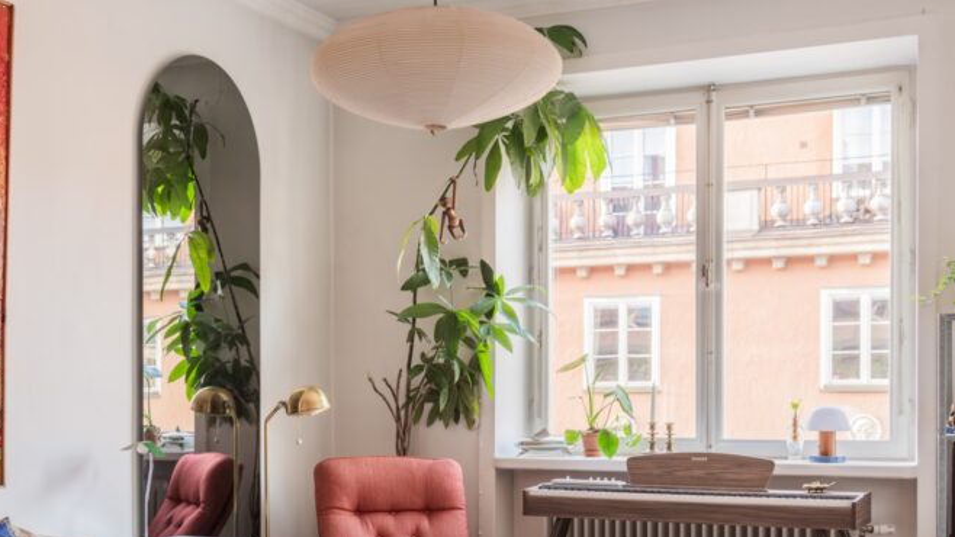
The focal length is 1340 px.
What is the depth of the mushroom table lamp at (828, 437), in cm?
578.9
